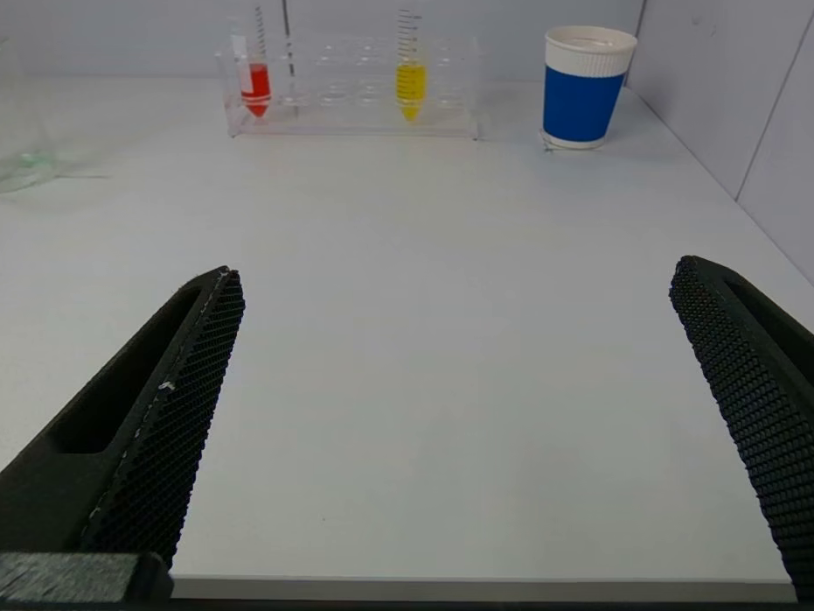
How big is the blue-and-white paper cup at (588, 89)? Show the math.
Real span ~ 11.0 cm
Opposite edges: (587, 148), (591, 26)
Apparent span = sqrt((591 - 587)**2 + (148 - 26)**2) = 122 px
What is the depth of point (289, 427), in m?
0.271
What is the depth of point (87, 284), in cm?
35.8
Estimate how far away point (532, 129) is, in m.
0.560
